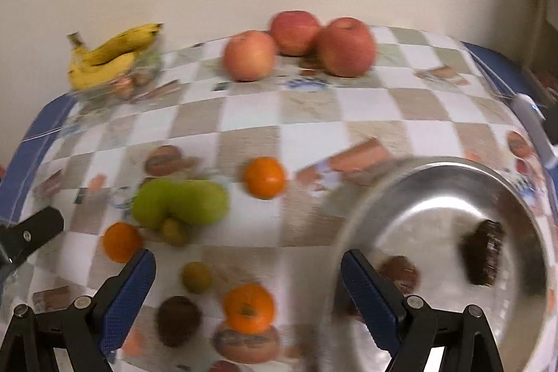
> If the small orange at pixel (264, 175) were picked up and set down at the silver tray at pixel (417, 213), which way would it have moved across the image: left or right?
right
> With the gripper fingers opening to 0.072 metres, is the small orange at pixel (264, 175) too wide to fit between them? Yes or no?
no
